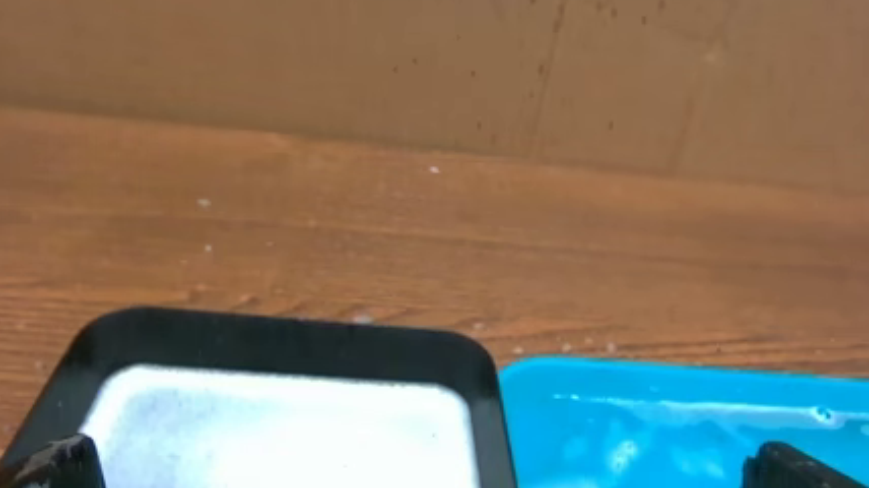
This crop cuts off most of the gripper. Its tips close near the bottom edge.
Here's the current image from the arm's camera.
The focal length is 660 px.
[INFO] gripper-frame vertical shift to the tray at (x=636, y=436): down 0.16 m
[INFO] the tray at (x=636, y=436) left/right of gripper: right
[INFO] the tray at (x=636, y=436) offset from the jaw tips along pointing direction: 0.18 m
